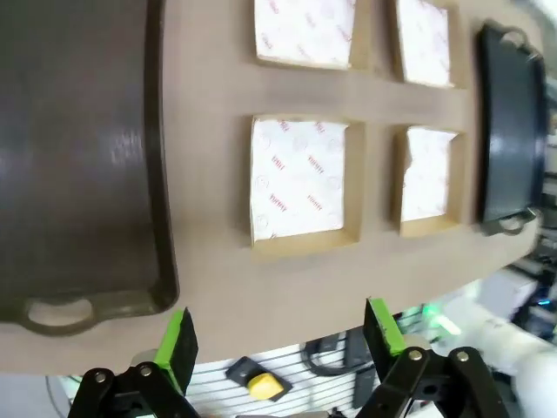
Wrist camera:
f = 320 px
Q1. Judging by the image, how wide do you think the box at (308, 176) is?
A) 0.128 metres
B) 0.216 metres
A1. A

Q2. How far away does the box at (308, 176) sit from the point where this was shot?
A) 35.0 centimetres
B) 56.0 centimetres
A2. A

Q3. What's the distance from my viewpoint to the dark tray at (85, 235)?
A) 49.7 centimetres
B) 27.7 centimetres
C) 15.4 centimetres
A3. B

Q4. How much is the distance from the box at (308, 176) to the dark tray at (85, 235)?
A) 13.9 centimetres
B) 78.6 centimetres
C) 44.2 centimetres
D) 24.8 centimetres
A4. D

